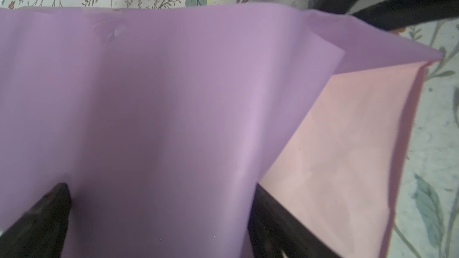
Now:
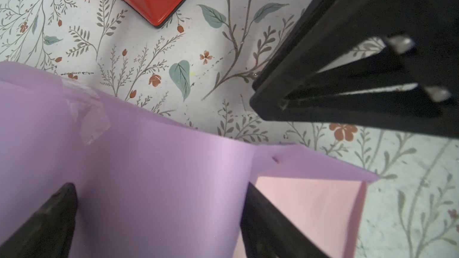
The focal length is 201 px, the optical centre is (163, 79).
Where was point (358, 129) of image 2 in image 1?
[407, 28]
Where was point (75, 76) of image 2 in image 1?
hidden
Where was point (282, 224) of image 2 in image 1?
on the gripper
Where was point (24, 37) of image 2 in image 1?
out of view
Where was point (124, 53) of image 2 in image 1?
out of view
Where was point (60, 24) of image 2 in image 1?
out of view
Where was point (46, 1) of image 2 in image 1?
out of view
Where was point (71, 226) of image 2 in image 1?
on the gripper
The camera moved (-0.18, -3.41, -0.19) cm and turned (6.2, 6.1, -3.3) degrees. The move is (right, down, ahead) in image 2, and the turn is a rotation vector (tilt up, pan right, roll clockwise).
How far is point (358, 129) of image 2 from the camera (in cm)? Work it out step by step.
Same point in image 1: (407, 28)
Lens distortion: small
Corrected for the turn = (407, 28) rotated by (-6.2, -6.1, 3.3) degrees = (358, 67)
Parallax in y = 67 - 129 = -62 px
Pixels from centre = 67 - 79 = -12 px
Depth = (focal length * move down - pixels from centre * move ahead) / parallax = (201 * (-3.41) - (-12) * (-0.19)) / (-62) = (-685.41 - 2.28) / (-62) = -687.69 / (-62) = 11.1 cm
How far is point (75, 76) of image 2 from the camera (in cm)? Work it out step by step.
Same point in image 1: hidden, so can't triangulate
Estimated depth: about 21.5 cm
